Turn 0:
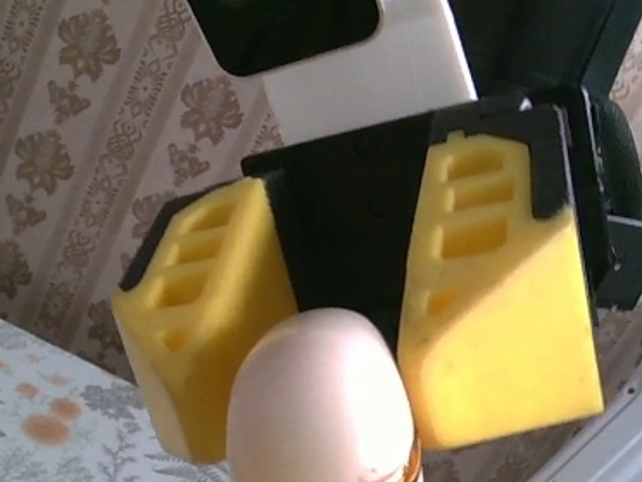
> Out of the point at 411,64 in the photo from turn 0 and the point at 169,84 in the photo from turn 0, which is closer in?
the point at 411,64 in the photo from turn 0
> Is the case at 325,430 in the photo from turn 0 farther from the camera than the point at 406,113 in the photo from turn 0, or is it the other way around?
the point at 406,113 in the photo from turn 0
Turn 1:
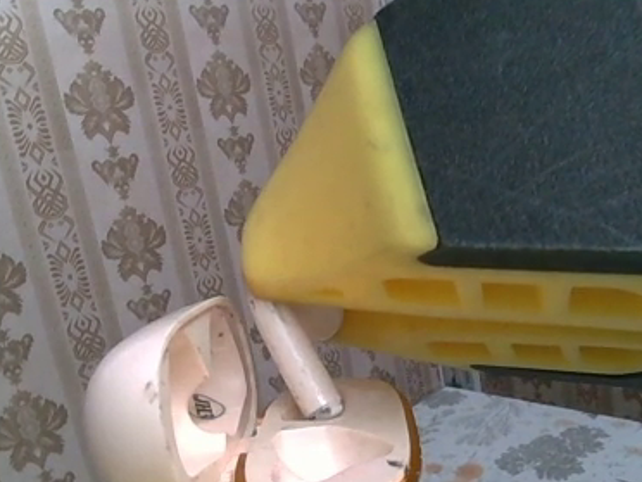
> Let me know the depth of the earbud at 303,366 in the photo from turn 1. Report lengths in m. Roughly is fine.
0.10 m
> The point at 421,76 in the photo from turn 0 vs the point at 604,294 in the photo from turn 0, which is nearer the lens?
the point at 421,76 in the photo from turn 0
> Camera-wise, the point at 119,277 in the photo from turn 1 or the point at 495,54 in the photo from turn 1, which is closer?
the point at 495,54 in the photo from turn 1
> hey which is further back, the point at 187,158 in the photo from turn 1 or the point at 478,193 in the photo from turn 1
the point at 187,158 in the photo from turn 1
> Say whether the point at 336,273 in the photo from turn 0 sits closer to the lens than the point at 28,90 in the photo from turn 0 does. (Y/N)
Y
